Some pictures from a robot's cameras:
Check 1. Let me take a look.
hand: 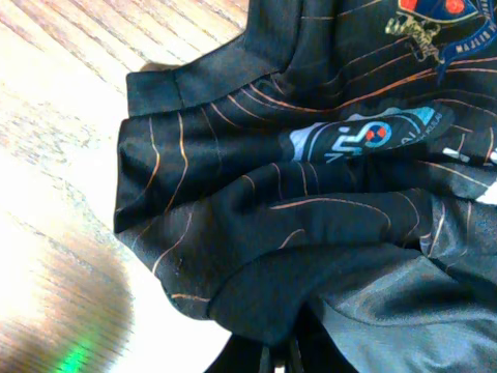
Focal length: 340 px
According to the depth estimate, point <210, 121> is 5 inches from the camera.
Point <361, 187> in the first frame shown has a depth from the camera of 5 inches.
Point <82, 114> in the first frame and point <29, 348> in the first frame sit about 5 inches from each other.
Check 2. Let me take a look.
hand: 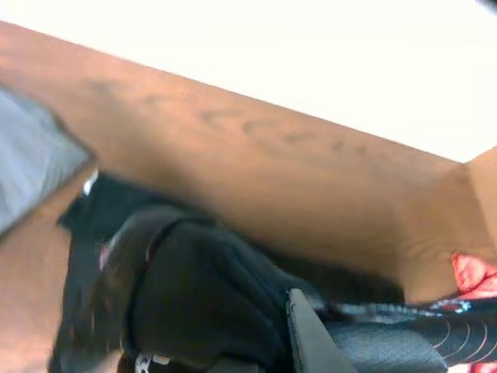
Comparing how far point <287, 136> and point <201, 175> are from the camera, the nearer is point <201, 175>.
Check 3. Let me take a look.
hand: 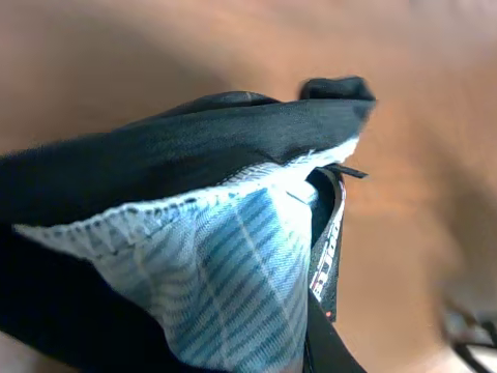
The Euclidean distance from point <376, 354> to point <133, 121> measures 11 inches.
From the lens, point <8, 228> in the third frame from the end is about 6 inches away.
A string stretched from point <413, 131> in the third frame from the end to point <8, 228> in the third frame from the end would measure 7 inches.
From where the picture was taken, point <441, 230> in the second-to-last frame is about 33 inches away.
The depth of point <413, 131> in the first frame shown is 4 inches.
